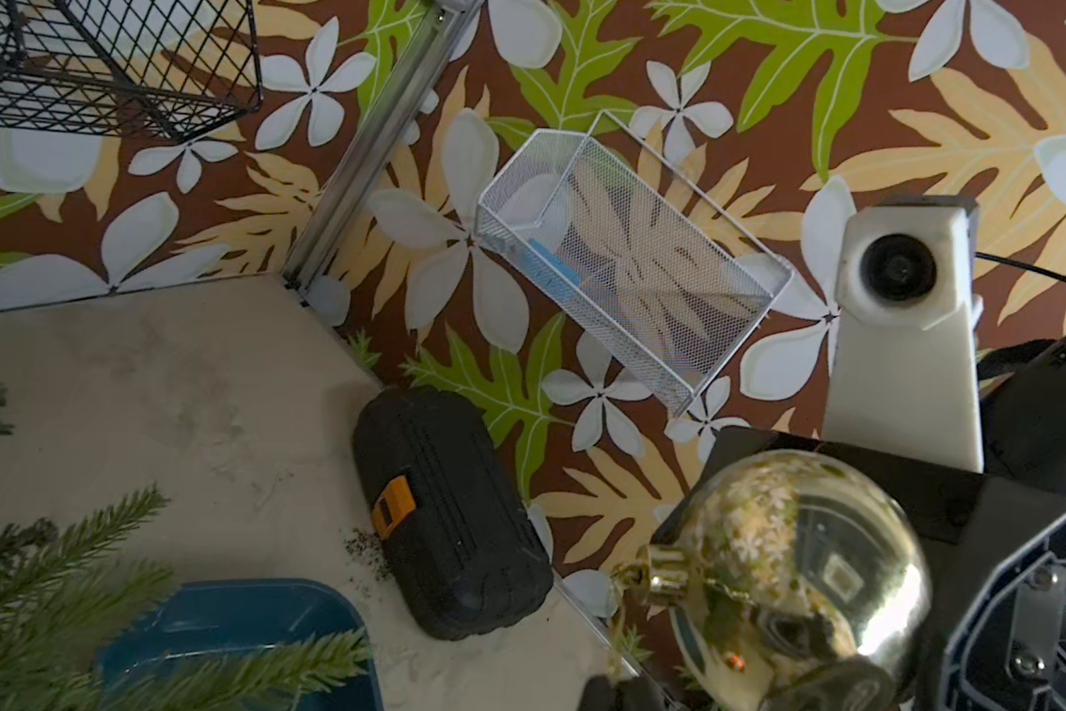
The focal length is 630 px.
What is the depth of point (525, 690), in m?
0.613
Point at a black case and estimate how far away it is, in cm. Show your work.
Position in the image: (467, 559)
Edge pixels: (387, 390), (499, 627)
Span in the image = sqrt((499 - 387)**2 + (627 - 390)**2) = 262 px
Real span ~ 25.2 cm
Distance = focal length * real span / span in the image = 630 * 25.2 / 262 = 60.6 cm
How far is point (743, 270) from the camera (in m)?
0.654
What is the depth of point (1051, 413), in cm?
24.5
